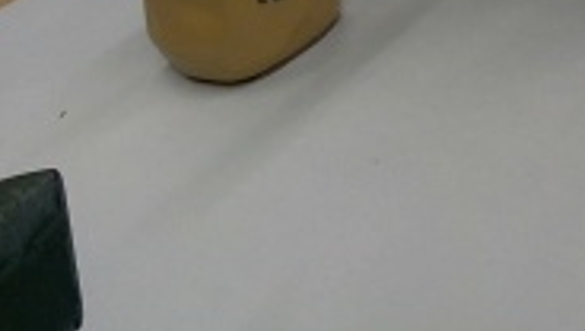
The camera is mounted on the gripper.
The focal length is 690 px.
> Estimate the distance between the camera and point (418, 14).
304mm.
> Give the depth of point (468, 259) relative to the camera.
186mm.
> Determine whether point (418, 103) or point (128, 90) is closer to the camera.
Point (418, 103).
> What's the camera's distance to point (332, 42)?
301mm.
> Let me know the depth of point (300, 87).
277mm.
> If I drew a straight line from point (468, 259) to point (128, 90), how long would it be?
179mm.
> What's the camera's distance to point (290, 11)?
281mm.
